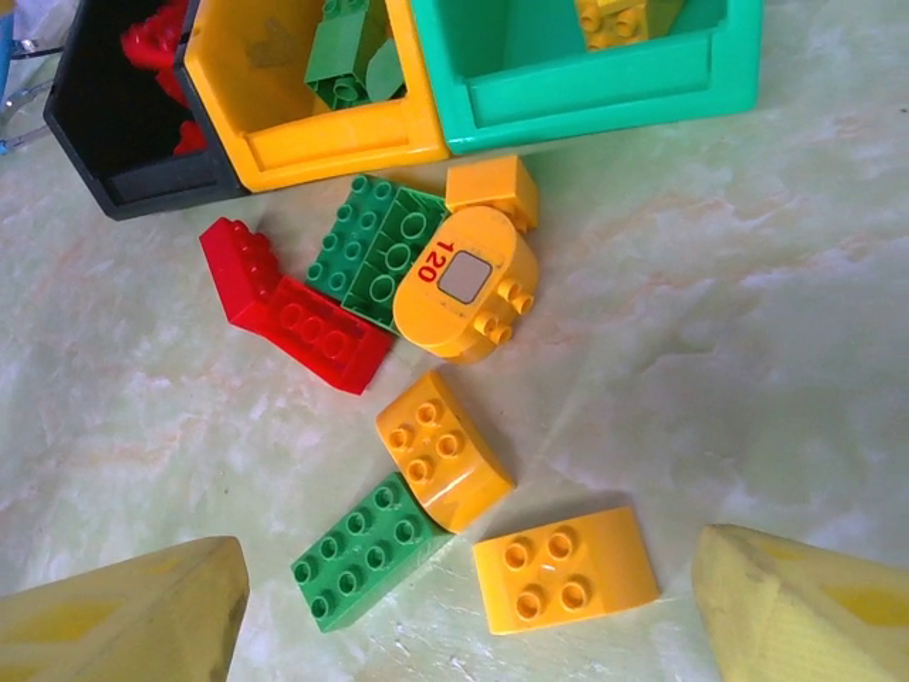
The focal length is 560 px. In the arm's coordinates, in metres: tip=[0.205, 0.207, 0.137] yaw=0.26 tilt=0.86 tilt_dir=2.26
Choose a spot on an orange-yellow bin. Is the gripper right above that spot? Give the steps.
Orange-yellow bin: pixel (311, 135)
Going straight down, the gripper lands at: (610, 541)
Offset right in the picture ≈ -0.115 m
Offset up in the picture ≈ 0.186 m
Picture right, in the arm's axes = (cos(yaw), sin(yaw)) = (cos(0.26), sin(0.26)) = (0.966, 0.257)
Picture up, in the arm's axes = (-sin(yaw), cos(yaw)) = (-0.257, 0.966)
Move = offset right * picture right + offset up * picture up = -0.115 * (0.966, 0.257) + 0.186 * (-0.257, 0.966) = (-0.159, 0.150) m
Target = tip + move = (0.205, 0.207) + (-0.159, 0.150) = (0.046, 0.357) m
Distance to move = sqrt((-0.159)^2 + 0.150^2) = 0.219 m
Lined up (within 0.02 m)? 0.219 >= 0.02, so no
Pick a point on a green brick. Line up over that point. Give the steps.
Green brick: pixel (372, 551)
Going straight down, the gripper lands at: (610, 541)
Offset right in the picture ≈ -0.092 m
Offset up in the picture ≈ -0.003 m
Picture right, in the arm's axes = (cos(yaw), sin(yaw)) = (cos(0.26), sin(0.26)) = (0.966, 0.257)
Picture up, in the arm's axes = (-sin(yaw), cos(yaw)) = (-0.257, 0.966)
Move = offset right * picture right + offset up * picture up = -0.092 * (0.966, 0.257) + (-0.003) * (-0.257, 0.966) = (-0.088, -0.027) m
Target = tip + move = (0.205, 0.207) + (-0.088, -0.027) = (0.117, 0.180) m
Distance to move = sqrt((-0.088)^2 + (-0.027)^2) = 0.092 m
Lined up to begin with (within 0.02 m)? 0.092 >= 0.02, so no
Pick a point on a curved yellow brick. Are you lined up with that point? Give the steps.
Curved yellow brick: pixel (443, 446)
Going straight down, the gripper lands at: (610, 541)
Offset right in the picture ≈ -0.060 m
Offset up in the picture ≈ 0.036 m
Picture right, in the arm's axes = (cos(yaw), sin(yaw)) = (cos(0.26), sin(0.26)) = (0.966, 0.257)
Picture up, in the arm's axes = (-sin(yaw), cos(yaw)) = (-0.257, 0.966)
Move = offset right * picture right + offset up * picture up = -0.060 * (0.966, 0.257) + 0.036 * (-0.257, 0.966) = (-0.067, 0.019) m
Target = tip + move = (0.205, 0.207) + (-0.067, 0.019) = (0.138, 0.226) m
Distance to move = sqrt((-0.067)^2 + 0.019^2) = 0.070 m
Lined up (within 0.02 m)? 0.070 >= 0.02, so no
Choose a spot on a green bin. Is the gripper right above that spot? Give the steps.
Green bin: pixel (597, 84)
Going straight down, the gripper lands at: (610, 541)
Offset right in the picture ≈ 0.019 m (as if seen from straight overhead; perspective puts the point's pixel left of the landing spot)
Offset up in the picture ≈ 0.164 m
Picture right, in the arm's axes = (cos(yaw), sin(yaw)) = (cos(0.26), sin(0.26)) = (0.966, 0.257)
Picture up, in the arm's axes = (-sin(yaw), cos(yaw)) = (-0.257, 0.966)
Move = offset right * picture right + offset up * picture up = 0.019 * (0.966, 0.257) + 0.164 * (-0.257, 0.966) = (-0.024, 0.163) m
Target = tip + move = (0.205, 0.207) + (-0.024, 0.163) = (0.181, 0.370) m
Distance to move = sqrt((-0.024)^2 + 0.163^2) = 0.165 m
Lined up (within 0.02 m)? 0.165 >= 0.02, so no
